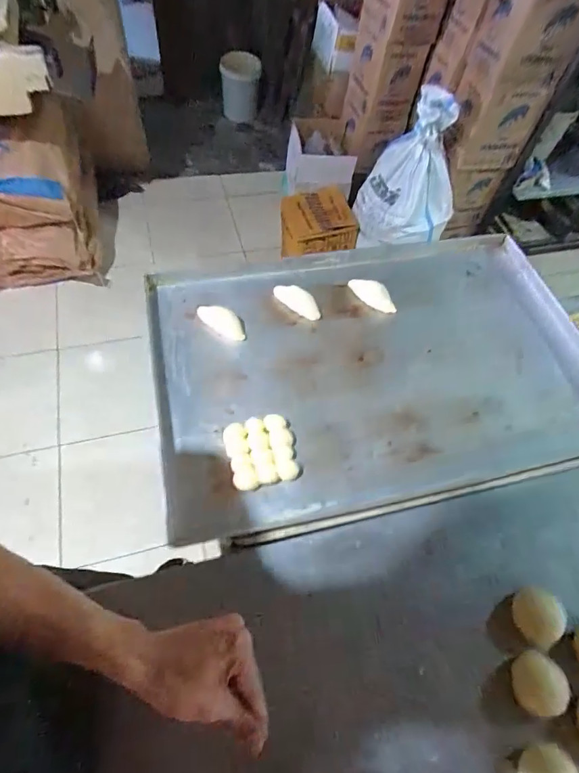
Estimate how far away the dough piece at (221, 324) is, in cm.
69.0
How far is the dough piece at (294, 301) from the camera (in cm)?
72.3
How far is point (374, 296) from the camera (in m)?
0.735
